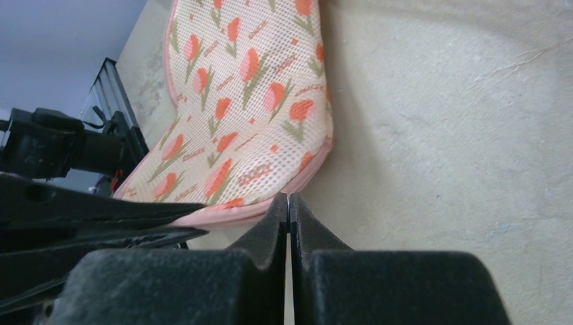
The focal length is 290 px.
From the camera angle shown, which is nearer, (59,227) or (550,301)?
(59,227)

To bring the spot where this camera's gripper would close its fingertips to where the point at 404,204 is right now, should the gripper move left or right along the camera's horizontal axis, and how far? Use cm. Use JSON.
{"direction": "right", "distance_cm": 7.7}

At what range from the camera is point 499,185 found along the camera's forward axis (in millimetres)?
165

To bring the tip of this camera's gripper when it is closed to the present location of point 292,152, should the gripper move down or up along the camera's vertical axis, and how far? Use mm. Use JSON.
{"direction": "up", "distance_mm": 24}

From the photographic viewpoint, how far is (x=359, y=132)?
0.742 ft

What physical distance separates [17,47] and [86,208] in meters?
0.641

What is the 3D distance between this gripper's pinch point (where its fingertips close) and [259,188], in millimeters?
29

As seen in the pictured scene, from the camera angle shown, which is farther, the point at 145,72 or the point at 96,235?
the point at 145,72

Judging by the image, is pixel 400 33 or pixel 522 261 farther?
pixel 400 33

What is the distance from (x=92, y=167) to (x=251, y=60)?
328 millimetres

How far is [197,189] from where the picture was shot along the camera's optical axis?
0.215 meters

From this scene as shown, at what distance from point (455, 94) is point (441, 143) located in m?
0.034

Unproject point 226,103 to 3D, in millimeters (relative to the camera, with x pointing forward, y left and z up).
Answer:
(269, 61, 58)

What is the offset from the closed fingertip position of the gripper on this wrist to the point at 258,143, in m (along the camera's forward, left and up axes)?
(0.044, 0.021, 0.031)

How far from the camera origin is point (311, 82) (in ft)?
0.716

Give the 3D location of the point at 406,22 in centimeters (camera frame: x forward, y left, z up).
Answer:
(21.9, -8.7, 10.9)

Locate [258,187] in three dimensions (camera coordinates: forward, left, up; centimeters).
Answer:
(17.3, 2.0, -1.2)

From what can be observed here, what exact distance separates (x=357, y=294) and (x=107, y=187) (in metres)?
0.557

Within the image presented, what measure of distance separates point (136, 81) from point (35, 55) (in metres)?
0.234

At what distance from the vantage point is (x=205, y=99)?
0.289 metres

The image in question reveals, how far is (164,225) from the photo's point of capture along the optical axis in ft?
0.519

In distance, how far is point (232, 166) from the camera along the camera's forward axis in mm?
197

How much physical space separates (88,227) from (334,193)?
0.526 ft

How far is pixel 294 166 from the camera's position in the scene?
17.3 cm

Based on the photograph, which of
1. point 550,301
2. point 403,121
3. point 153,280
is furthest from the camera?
point 403,121

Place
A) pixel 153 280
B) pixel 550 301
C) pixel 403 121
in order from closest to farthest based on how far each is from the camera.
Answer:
pixel 153 280 → pixel 550 301 → pixel 403 121

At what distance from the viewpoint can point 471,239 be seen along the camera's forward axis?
16.8 cm
